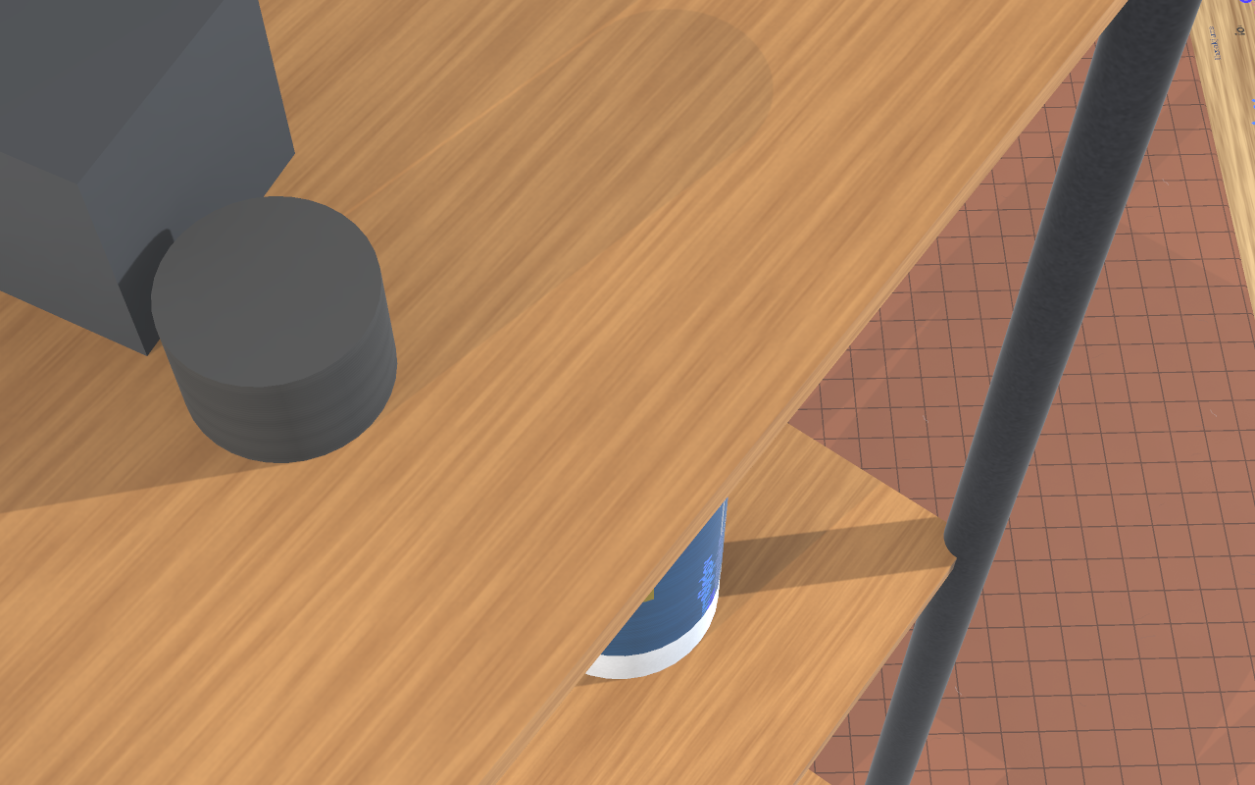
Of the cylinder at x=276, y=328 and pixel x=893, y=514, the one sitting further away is pixel x=893, y=514.
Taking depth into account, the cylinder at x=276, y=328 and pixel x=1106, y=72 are 0.168 metres apart.
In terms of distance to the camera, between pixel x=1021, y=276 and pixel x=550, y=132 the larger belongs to pixel x=1021, y=276.
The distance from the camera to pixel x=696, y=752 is 0.480 metres.
